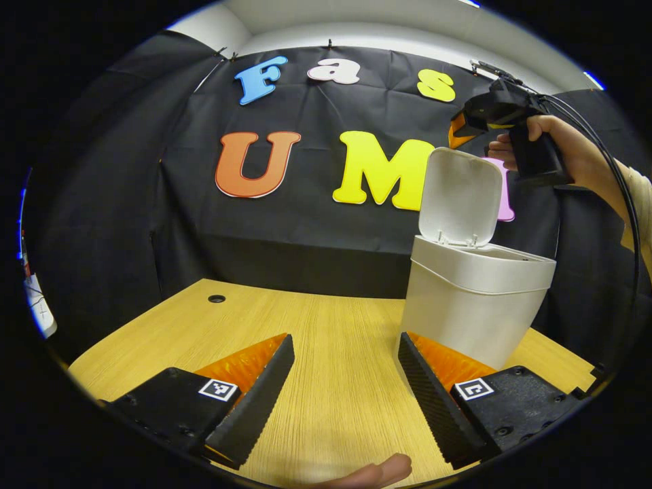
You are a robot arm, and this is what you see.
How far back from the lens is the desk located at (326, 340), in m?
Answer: 0.424 metres
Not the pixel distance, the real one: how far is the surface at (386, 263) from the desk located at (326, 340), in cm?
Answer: 36.9 centimetres
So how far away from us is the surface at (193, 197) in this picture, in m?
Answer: 0.646 metres
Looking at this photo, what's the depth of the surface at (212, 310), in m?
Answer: 0.485 metres
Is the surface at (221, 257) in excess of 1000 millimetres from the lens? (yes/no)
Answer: no
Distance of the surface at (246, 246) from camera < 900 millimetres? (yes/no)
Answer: yes
